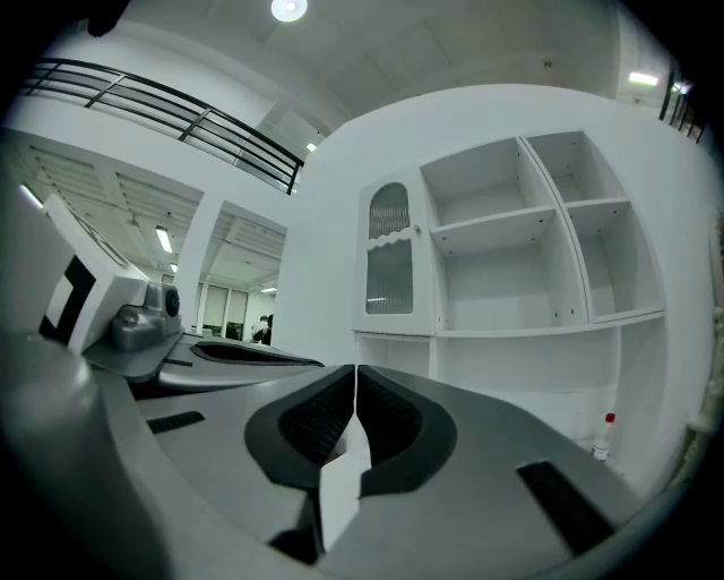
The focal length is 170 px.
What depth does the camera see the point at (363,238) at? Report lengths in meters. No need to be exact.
0.68 m
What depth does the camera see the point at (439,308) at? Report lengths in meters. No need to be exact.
0.50 m
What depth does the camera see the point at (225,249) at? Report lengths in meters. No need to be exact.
2.57 m
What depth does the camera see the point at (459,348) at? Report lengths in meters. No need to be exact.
0.59 m
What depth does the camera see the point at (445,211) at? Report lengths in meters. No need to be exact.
0.73 m
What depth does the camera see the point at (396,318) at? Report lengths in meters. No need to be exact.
0.52 m
